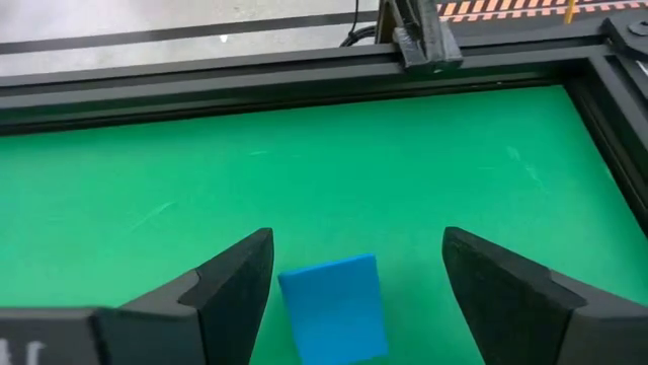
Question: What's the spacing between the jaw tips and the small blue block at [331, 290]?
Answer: 1.9 cm.

